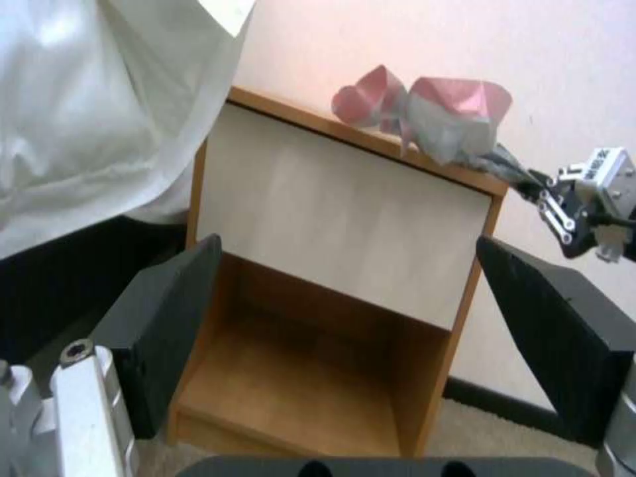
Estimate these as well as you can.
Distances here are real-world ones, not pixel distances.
What is the Euclidean distance between the spot at (538,56) and the spot at (205,218)? Roughly is fine. Write numbers in words.

sixty-nine centimetres

Work out how far the spot at (468,294) is from the camera's viewpoint. Roughly is fine. Write numbers in words.

forty-three centimetres

the depth at the spot at (377,179)? Roughly is fine. Write numbers in words.

forty centimetres

Is the camera more than 100 centimetres away from the spot at (609,47)? Reply YES or NO.

NO

depth of the spot at (137,320)
Roughly is fine. Write numbers in words.

eight centimetres

Let me check the distance from the spot at (580,395) to the spot at (137,320). Roughly is fine. Write numbers in words.

eleven centimetres

